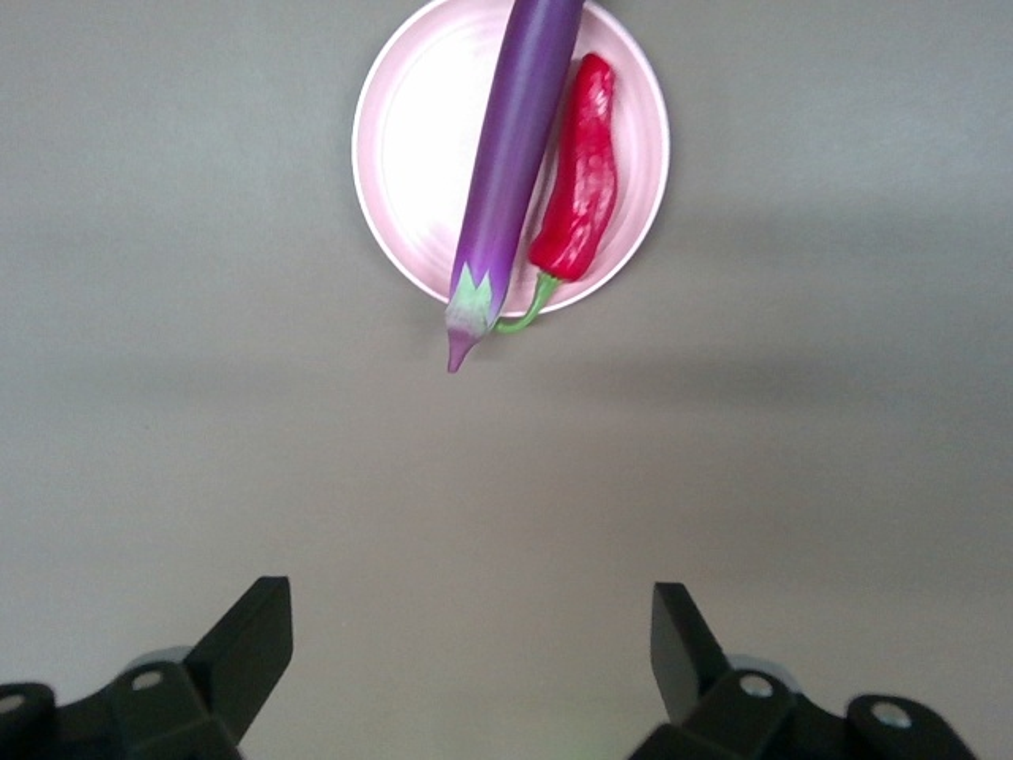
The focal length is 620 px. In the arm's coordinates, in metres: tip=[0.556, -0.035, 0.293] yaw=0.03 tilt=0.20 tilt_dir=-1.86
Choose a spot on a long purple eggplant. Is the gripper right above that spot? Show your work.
Long purple eggplant: pixel (540, 38)
Spot straight below the gripper: (521, 362)
Error right in the picture ≈ 0.016 m
Error up in the picture ≈ 0.196 m
Picture right, in the arm's axes = (cos(yaw), sin(yaw)) = (cos(0.03), sin(0.03)) = (1.000, 0.030)
Picture up, in the arm's axes = (-sin(yaw), cos(yaw)) = (-0.030, 1.000)
Move = error right × picture right + error up × picture up = 0.016 × (1.000, 0.030) + 0.196 × (-0.030, 1.000) = (0.010, 0.196) m
Goal = tip + move = (0.556, -0.035) + (0.010, 0.196) = (0.566, 0.161) m
Distance to move = √(0.010² + 0.196²) = 0.196 m
Lined up (within 0.02 m)? 0.196 ≥ 0.02, so no
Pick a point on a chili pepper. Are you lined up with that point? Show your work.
Chili pepper: pixel (581, 201)
Spot straight below the gripper: (521, 362)
Error right in the picture ≈ 0.039 m
Error up in the picture ≈ 0.110 m
Picture right, in the arm's axes = (cos(yaw), sin(yaw)) = (cos(0.03), sin(0.03)) = (1.000, 0.030)
Picture up, in the arm's axes = (-sin(yaw), cos(yaw)) = (-0.030, 1.000)
Move = error right × picture right + error up × picture up = 0.039 × (1.000, 0.030) + 0.110 × (-0.030, 1.000) = (0.036, 0.111) m
Goal = tip + move = (0.556, -0.035) + (0.036, 0.111) = (0.592, 0.076) m
Distance to move = √(0.036² + 0.111²) = 0.117 m
Lined up (within 0.02 m)? 0.117 ≥ 0.02, so no
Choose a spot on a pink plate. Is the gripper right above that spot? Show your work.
Pink plate: pixel (420, 111)
Spot straight below the gripper: (521, 362)
Error right in the picture ≈ -0.063 m
Error up in the picture ≈ 0.169 m
Picture right, in the arm's axes = (cos(yaw), sin(yaw)) = (cos(0.03), sin(0.03)) = (1.000, 0.030)
Picture up, in the arm's axes = (-sin(yaw), cos(yaw)) = (-0.030, 1.000)
Move = error right × picture right + error up × picture up = -0.063 × (1.000, 0.030) + 0.169 × (-0.030, 1.000) = (-0.068, 0.167) m
Goal = tip + move = (0.556, -0.035) + (-0.068, 0.167) = (0.488, 0.132) m
Distance to move = √((-0.068)² + 0.167²) = 0.180 m
Lined up (within 0.02 m)? 0.180 ≥ 0.02, so no
